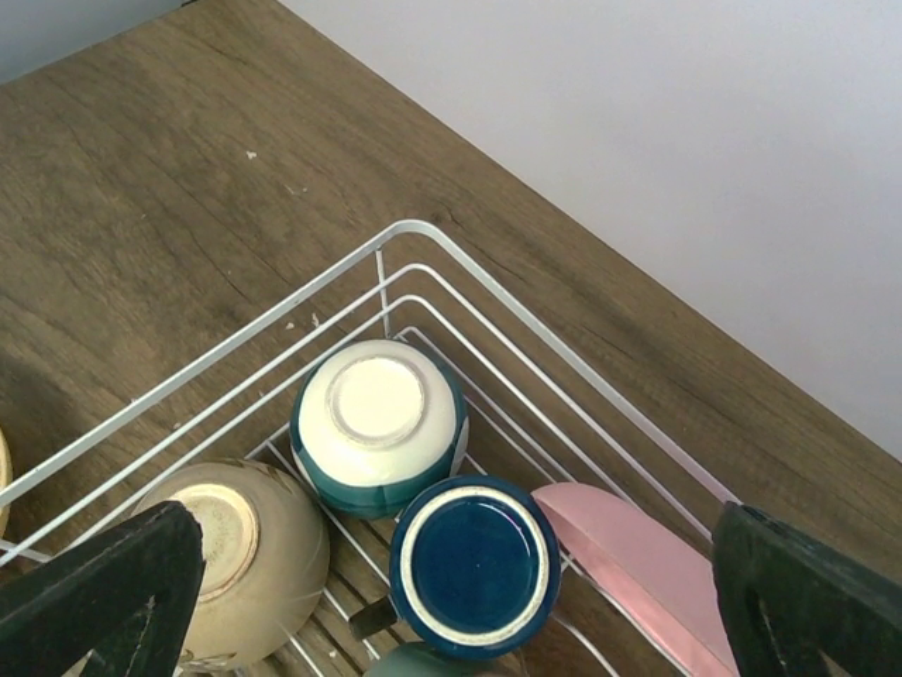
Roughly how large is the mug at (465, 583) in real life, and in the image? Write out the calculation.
Physical size ≈ 8.0 cm
Edge pixels: (435, 646), (514, 487)
Size in pixels = √((514 - 435)² + (646 - 487)²) = 178 px
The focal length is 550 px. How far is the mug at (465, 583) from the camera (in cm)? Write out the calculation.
Distance from the camera = focal length × physical size / size in pixels = 550 × 8.0 / 178 = 24.7 cm
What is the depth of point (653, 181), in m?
0.421
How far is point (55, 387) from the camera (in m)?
0.379
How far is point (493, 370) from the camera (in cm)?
41.9
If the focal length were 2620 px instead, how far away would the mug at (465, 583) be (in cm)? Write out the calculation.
Distance from the camera = focal length × physical size / size in pixels = 2620 × 8.0 / 178 = 117.8 cm
